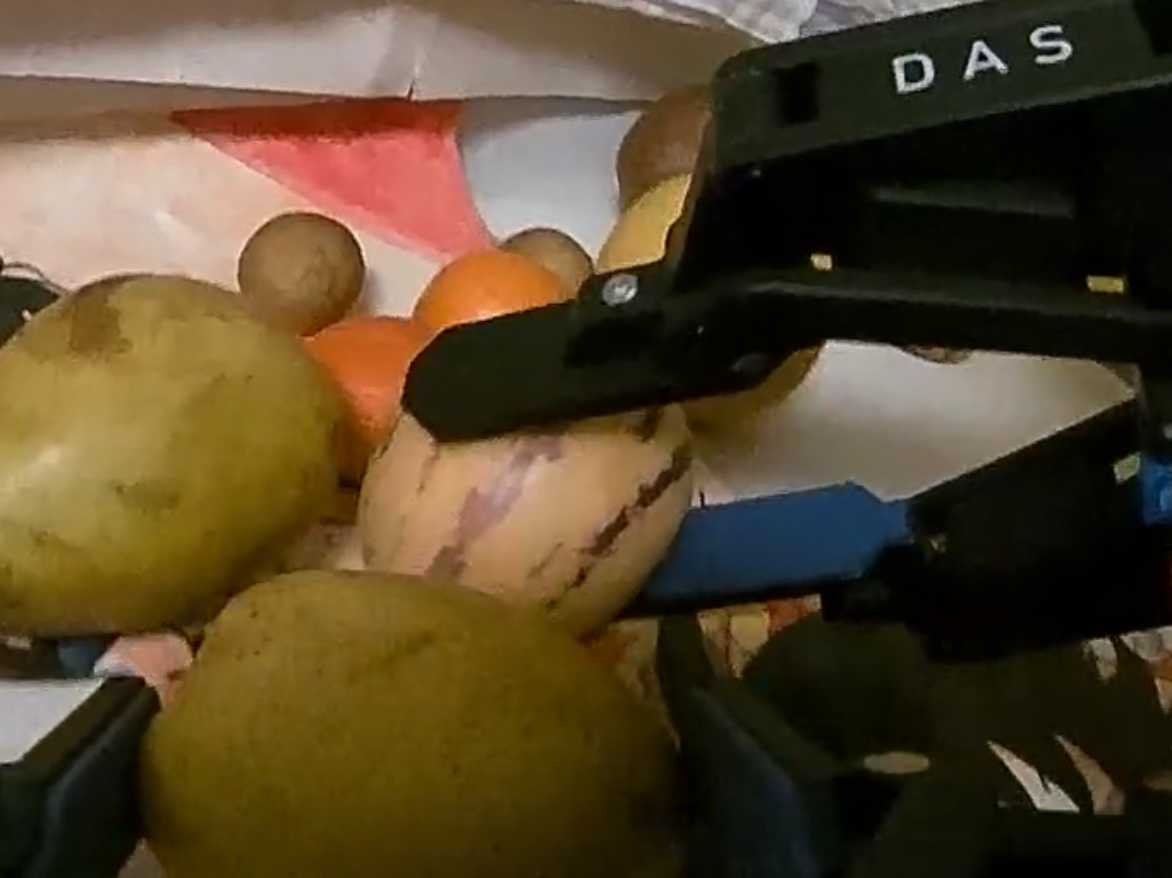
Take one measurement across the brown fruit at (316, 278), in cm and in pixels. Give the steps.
True span ≈ 2.7 cm
Edge pixels: (249, 241), (357, 301)
Span in the image = √((357 − 249)² + (301 − 241)²) = 124 px
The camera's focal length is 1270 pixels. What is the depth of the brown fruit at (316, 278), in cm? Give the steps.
Depth = focal length × true span / span in the image = 1270 × 2.7 / 124 = 27.7 cm
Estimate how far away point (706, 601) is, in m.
0.21
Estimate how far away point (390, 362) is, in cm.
23.6
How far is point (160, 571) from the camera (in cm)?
17.2
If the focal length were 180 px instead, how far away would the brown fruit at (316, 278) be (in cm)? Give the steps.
Depth = focal length × true span / span in the image = 180 × 2.7 / 124 = 3.9 cm
